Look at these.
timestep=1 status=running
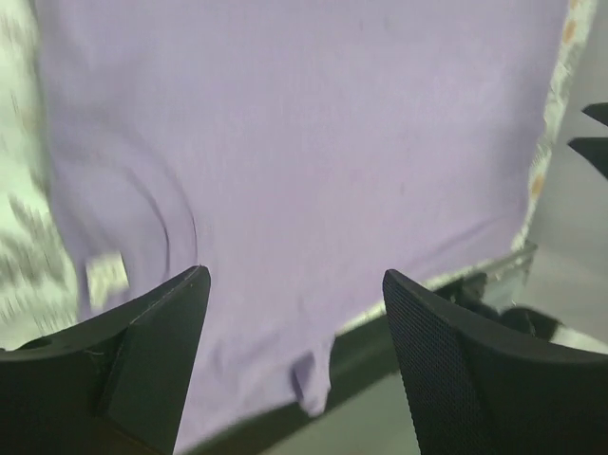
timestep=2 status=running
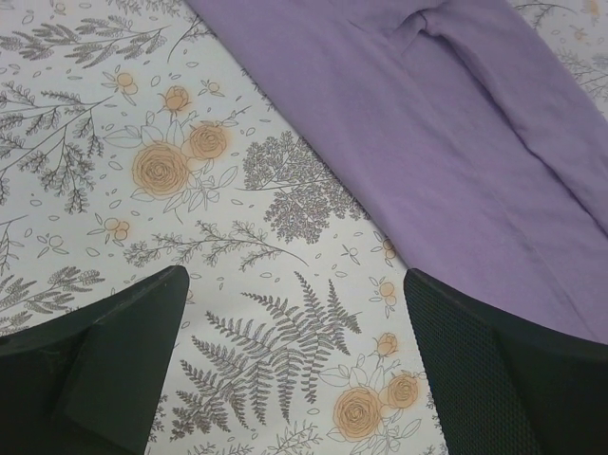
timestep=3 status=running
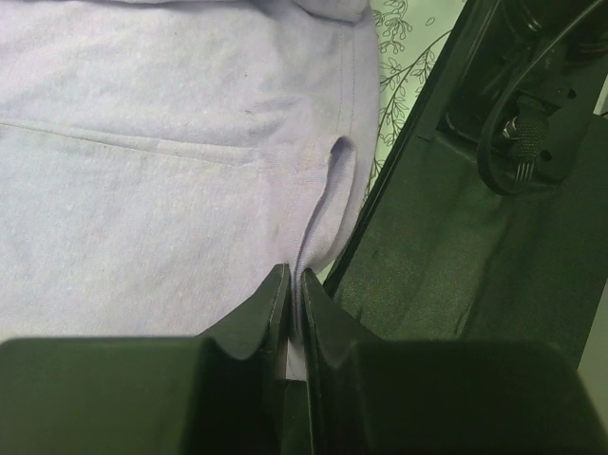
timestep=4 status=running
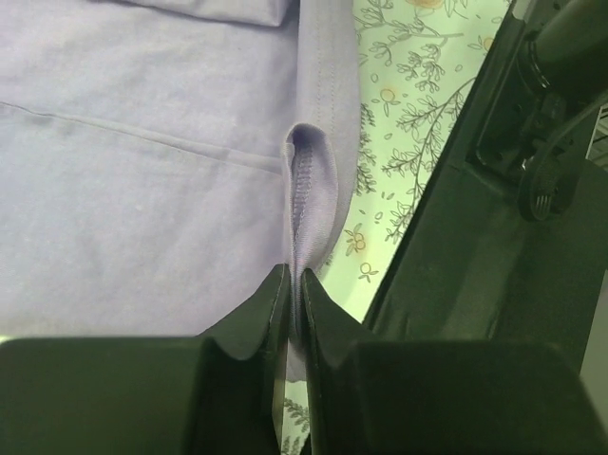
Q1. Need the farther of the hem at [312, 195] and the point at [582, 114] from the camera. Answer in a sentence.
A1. Between the hem at [312, 195] and the point at [582, 114], the greater distance from the camera belongs to the point at [582, 114].

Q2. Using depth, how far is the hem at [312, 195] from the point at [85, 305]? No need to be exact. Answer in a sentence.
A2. Going straight from the hem at [312, 195] to the point at [85, 305] covers 11 centimeters.

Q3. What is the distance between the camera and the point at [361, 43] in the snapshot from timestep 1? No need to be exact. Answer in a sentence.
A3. Seen from the camera, the point at [361, 43] in the snapshot from timestep 1 lies at a depth of 31 centimeters.

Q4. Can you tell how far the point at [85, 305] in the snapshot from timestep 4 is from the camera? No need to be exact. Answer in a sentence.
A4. The point at [85, 305] in the snapshot from timestep 4 has a depth from the camera of 17 centimeters.

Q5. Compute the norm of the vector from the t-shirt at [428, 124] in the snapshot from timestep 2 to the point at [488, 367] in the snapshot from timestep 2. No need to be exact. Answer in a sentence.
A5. The t-shirt at [428, 124] in the snapshot from timestep 2 and the point at [488, 367] in the snapshot from timestep 2 are 28 centimeters apart.

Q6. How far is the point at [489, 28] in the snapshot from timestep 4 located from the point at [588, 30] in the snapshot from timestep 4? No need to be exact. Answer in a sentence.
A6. Going straight from the point at [489, 28] in the snapshot from timestep 4 to the point at [588, 30] in the snapshot from timestep 4 covers 6 centimeters.

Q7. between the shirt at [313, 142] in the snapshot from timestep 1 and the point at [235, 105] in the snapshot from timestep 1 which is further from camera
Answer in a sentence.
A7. Out of the shirt at [313, 142] in the snapshot from timestep 1 and the point at [235, 105] in the snapshot from timestep 1, the one further from the camera is the shirt at [313, 142] in the snapshot from timestep 1.

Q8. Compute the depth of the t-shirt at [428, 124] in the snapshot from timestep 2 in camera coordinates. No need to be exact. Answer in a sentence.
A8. The t-shirt at [428, 124] in the snapshot from timestep 2 is at a depth of 32 centimeters.

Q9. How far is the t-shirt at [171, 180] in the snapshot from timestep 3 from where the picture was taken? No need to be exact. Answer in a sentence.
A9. The camera is separated from the t-shirt at [171, 180] in the snapshot from timestep 3 by 18 centimeters.

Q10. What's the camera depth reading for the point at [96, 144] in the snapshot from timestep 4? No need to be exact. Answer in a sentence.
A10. From where the picture was taken, the point at [96, 144] in the snapshot from timestep 4 is about 19 centimeters away.

